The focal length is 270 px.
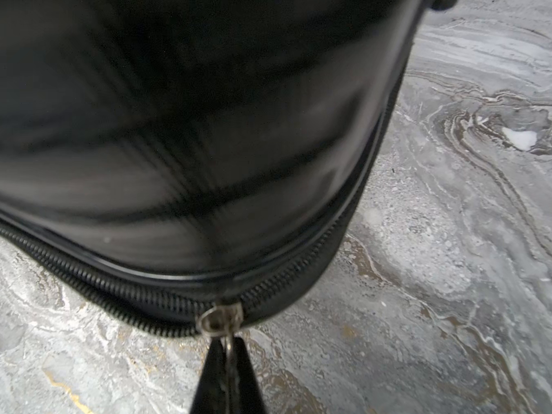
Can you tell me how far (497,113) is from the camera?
244 mm

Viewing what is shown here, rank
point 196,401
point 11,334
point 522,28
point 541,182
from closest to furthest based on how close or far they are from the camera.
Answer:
point 196,401
point 11,334
point 541,182
point 522,28

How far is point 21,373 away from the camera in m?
0.158

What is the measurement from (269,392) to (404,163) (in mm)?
177

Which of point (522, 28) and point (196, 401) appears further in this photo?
point (522, 28)

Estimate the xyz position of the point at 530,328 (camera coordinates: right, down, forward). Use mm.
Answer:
(143, 64, 184)

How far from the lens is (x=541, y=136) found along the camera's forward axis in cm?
23.6

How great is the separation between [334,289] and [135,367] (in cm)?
13.5

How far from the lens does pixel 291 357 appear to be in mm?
171

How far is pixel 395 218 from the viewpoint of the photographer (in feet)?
0.681

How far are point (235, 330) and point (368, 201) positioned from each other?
6.02 inches

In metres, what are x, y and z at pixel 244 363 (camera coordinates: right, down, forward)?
(-0.010, 0.043, 0.081)

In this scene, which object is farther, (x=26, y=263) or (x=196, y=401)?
(x=26, y=263)

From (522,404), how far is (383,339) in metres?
0.069

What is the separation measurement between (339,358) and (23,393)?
0.200m

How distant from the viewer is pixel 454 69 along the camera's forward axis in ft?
0.863

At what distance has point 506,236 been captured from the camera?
205 mm

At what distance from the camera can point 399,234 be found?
0.203 metres

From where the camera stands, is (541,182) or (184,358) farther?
(541,182)

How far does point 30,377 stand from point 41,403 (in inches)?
0.68

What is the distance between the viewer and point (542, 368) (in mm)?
176

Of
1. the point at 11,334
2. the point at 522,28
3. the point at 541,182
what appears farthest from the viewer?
the point at 522,28

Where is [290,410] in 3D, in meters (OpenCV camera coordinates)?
(0.007, 0.107, 0.161)
